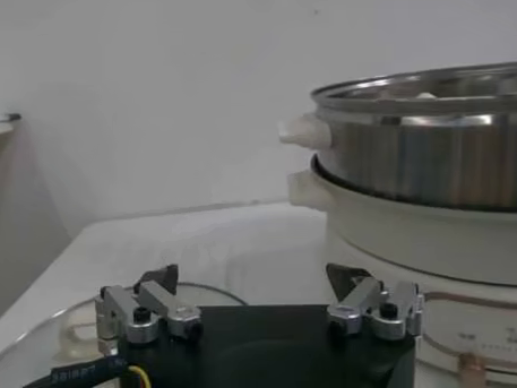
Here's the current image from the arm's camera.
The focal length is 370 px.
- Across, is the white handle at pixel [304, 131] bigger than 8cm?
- no
